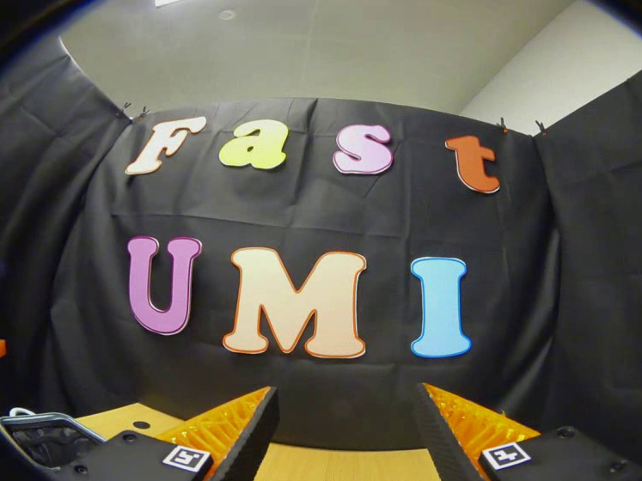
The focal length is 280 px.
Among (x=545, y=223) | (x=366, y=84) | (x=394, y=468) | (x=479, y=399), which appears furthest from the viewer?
(x=366, y=84)

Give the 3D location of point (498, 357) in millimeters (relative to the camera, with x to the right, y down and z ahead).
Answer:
(539, 399, 644)

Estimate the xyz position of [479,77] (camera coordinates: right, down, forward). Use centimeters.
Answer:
(136.2, -175.0, 177.7)

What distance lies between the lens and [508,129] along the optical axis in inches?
38.94

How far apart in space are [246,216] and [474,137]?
0.957 meters

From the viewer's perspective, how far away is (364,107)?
1014 millimetres

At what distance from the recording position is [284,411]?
60.4cm

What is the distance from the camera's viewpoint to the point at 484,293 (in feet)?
2.332

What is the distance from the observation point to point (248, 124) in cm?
97.5

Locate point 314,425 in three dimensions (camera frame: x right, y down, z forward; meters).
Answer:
(-0.033, 0.564, 0.590)

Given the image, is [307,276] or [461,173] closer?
[307,276]

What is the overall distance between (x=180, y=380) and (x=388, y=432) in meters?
0.620

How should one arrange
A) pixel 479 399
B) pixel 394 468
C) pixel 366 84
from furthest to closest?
pixel 366 84 → pixel 479 399 → pixel 394 468

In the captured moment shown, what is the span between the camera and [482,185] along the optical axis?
0.860 meters

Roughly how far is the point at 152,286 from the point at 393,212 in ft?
2.542

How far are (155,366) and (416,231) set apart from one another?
0.919 meters

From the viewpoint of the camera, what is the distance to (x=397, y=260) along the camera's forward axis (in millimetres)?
758

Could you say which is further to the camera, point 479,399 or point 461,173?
point 461,173

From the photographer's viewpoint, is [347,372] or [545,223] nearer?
[347,372]

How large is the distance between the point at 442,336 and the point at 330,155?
0.740 meters

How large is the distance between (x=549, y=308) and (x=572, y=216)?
415 millimetres

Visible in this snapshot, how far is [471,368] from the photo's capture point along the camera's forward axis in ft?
2.069

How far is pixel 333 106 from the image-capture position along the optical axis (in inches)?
40.27
